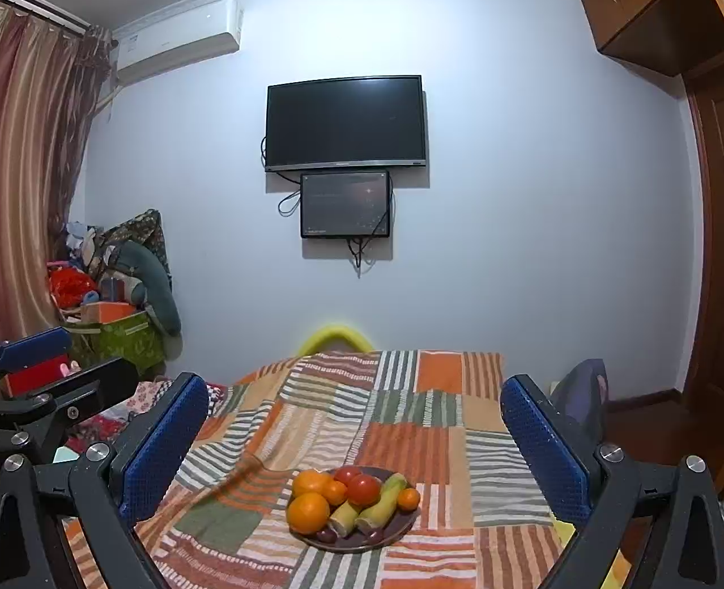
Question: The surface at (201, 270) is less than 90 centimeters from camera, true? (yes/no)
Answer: No

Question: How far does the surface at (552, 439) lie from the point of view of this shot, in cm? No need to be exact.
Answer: Approximately 9 centimeters

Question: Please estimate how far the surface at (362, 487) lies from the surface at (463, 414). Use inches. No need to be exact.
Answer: Approximately 15 inches

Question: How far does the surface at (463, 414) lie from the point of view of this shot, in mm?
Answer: Approximately 717 millimeters

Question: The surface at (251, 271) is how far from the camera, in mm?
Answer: Approximately 1639 millimeters

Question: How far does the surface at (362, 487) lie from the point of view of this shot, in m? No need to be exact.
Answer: Approximately 0.42 meters

